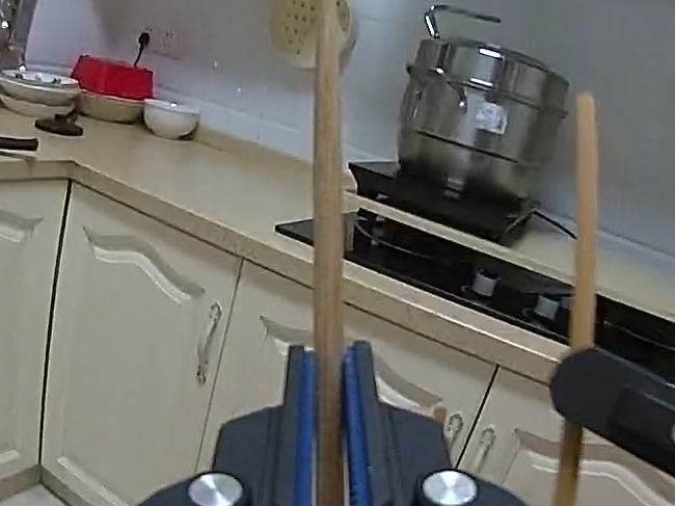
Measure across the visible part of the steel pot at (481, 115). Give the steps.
Actual span: about 26.5 cm
Opposite edges: (408, 83), (557, 132)
Apparent span = sqrt((557 - 408)^2 + (132 - 83)^2) = 157 px
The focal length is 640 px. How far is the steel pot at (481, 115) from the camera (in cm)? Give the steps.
Depth = focal length * actual span / apparent span = 640 * 26.5 / 157 = 108.0 cm
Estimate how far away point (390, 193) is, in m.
1.01
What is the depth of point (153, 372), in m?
1.06
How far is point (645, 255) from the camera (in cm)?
120.6
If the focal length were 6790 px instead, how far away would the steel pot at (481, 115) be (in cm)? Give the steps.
Depth = focal length * actual span / apparent span = 6790 * 26.5 / 157 = 1146.1 cm
